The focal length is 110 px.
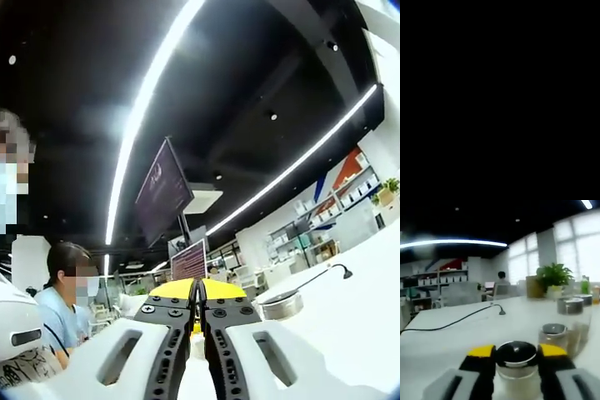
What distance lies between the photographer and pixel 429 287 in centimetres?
418.6

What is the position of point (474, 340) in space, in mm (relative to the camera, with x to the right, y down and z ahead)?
(-80, 122, 311)

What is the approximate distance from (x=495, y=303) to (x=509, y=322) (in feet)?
1.764

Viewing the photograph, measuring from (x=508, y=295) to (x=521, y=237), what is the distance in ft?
8.165

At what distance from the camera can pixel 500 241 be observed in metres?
4.090

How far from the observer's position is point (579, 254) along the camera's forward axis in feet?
6.099

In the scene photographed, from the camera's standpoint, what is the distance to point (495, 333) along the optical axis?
35.1cm

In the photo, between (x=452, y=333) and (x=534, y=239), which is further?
(x=534, y=239)

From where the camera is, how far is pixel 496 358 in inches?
3.86

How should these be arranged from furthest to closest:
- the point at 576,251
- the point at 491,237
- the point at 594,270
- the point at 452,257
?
the point at 452,257, the point at 491,237, the point at 576,251, the point at 594,270

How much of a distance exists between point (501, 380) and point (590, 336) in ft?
0.888

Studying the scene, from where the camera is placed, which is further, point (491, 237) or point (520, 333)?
point (491, 237)

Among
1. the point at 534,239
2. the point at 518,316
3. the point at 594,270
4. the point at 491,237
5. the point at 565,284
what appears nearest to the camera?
the point at 518,316

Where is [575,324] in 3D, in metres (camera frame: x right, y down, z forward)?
(0.134, 0.045, 0.158)

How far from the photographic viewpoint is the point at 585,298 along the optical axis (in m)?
0.194

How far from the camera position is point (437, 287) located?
435.7 cm

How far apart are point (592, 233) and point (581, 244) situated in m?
0.423

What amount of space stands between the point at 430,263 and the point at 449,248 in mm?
1193

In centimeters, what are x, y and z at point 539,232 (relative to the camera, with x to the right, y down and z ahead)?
(116.5, -216.8, 280.3)

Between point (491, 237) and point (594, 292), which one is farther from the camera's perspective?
point (491, 237)

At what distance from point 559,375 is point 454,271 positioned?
5.258m

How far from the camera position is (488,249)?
521.8 cm

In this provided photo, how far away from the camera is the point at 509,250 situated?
4417mm
